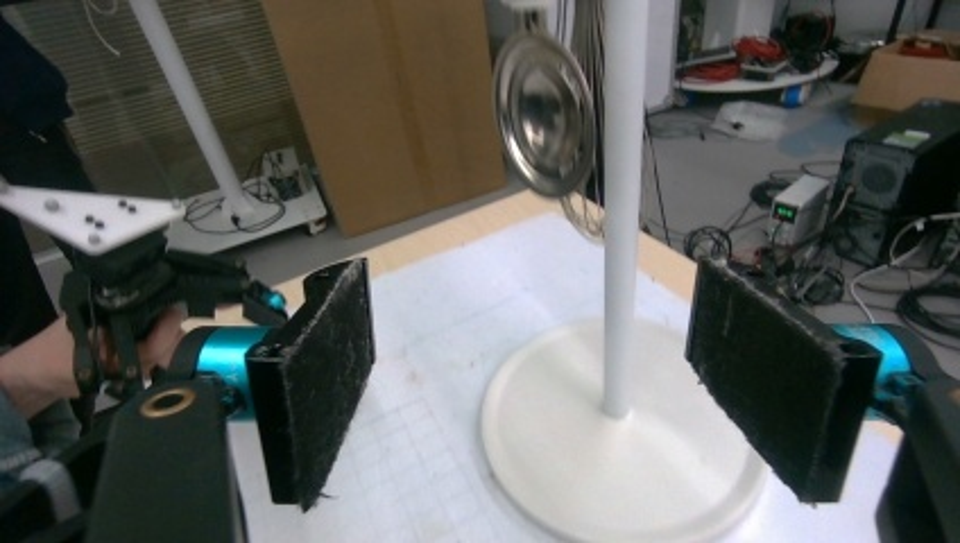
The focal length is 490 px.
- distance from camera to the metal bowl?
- 215 mm.
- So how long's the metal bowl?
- 69 mm.
